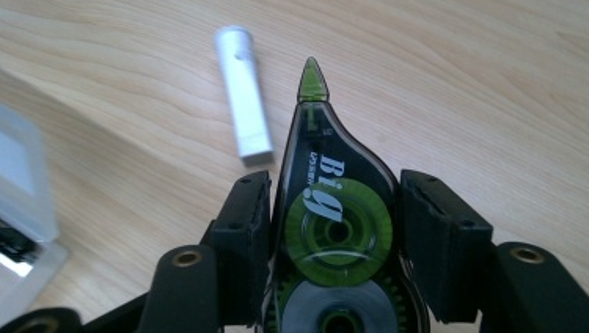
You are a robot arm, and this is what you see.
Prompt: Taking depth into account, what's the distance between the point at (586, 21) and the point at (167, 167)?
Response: About 312 millimetres.

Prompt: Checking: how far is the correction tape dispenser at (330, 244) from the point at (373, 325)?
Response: About 23 millimetres.

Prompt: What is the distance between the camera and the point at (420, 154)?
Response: About 207 millimetres.

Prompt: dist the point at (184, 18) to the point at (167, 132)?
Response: About 94 millimetres.

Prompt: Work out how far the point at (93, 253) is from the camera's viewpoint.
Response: About 191 millimetres.

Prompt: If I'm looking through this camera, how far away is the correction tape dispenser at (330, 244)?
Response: About 90 millimetres.

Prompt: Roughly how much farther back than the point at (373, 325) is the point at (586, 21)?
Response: About 158 millimetres.

